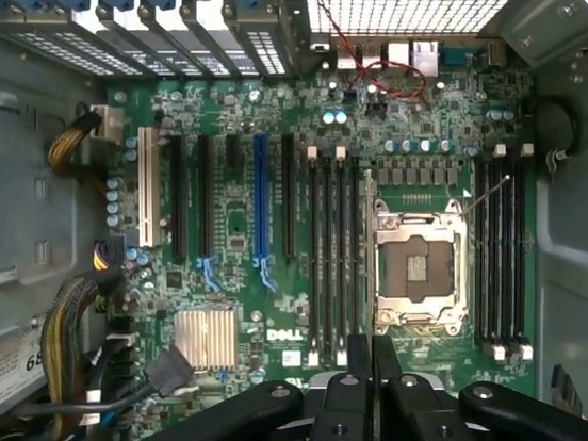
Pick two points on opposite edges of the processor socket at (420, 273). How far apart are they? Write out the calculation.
Actual size: about 8.4 cm
Edge pixels: (420, 213), (420, 324)
Apparent size = 324 - 213 = 111 px
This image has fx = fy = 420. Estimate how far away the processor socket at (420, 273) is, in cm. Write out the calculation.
Depth = focal length * actual size / apparent size = 420 * 8.4 / 111 = 31.8 cm
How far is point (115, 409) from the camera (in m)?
0.24
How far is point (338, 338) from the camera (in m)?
0.32
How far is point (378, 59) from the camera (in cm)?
30.3
